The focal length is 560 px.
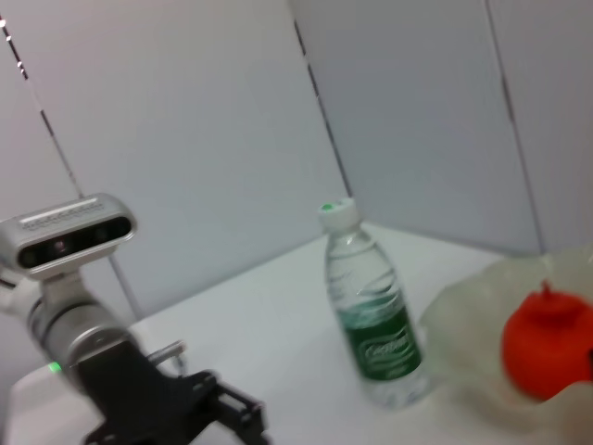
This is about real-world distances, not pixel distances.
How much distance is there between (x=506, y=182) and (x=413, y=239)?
0.213 metres

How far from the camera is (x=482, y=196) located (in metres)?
0.669

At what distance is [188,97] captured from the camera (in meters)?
0.841

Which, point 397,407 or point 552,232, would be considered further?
point 552,232

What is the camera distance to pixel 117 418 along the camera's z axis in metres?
0.355

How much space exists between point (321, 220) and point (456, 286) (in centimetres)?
15.7

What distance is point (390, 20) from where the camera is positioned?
0.685 meters

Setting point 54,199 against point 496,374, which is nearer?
point 496,374

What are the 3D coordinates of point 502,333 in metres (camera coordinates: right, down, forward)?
(0.156, 0.085, 0.441)

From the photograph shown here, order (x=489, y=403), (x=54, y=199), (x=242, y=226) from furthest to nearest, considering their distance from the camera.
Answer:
(x=242, y=226) > (x=54, y=199) > (x=489, y=403)

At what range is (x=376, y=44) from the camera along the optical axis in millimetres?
728

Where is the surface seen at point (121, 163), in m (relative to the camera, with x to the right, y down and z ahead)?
(-0.264, -0.088, 0.823)

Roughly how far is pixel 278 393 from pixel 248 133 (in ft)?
1.513

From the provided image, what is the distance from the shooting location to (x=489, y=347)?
1.570 feet

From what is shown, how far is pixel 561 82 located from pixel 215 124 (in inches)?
20.10

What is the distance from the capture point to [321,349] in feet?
1.956

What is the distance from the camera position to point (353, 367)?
543 millimetres
